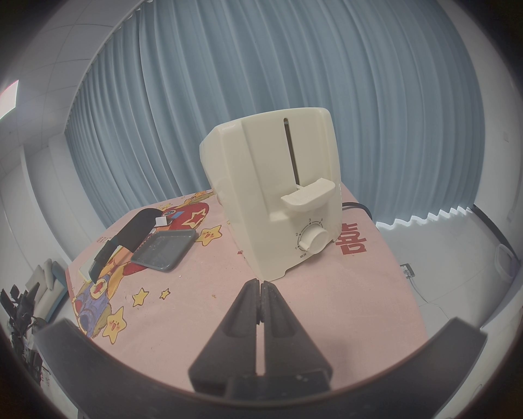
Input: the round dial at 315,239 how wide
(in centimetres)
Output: 3.0
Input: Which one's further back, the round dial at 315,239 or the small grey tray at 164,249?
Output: small grey tray
